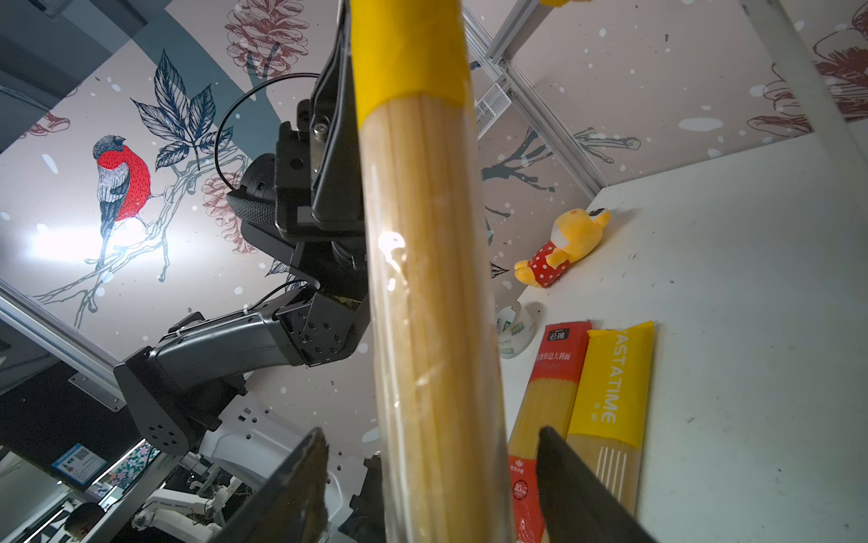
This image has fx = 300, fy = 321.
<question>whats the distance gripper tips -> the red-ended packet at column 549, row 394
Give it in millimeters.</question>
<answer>About 393 millimetres.</answer>
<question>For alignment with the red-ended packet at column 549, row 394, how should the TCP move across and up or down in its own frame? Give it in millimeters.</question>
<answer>169 millimetres to the right / 257 millimetres down.</answer>
